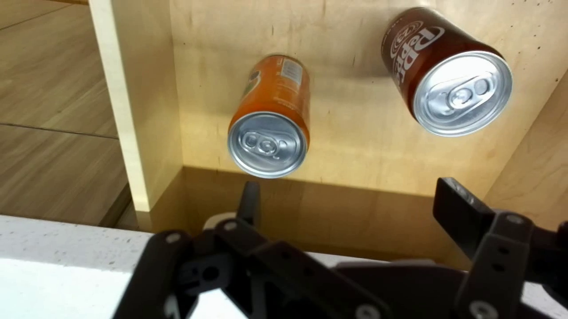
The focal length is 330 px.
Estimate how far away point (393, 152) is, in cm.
33.6
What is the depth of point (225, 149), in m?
0.352
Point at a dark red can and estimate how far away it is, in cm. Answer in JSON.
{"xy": [425, 48], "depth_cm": 19.5}
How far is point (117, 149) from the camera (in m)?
0.380
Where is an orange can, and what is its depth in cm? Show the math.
Location: (284, 92)
Endpoints: (233, 116), (309, 116)
Span in pixels = 309 − 233 = 76 px
Real span ≈ 5.1 cm
Distance = focal length × real span / span in pixels = 330 × 5.1 / 76 = 22.1 cm
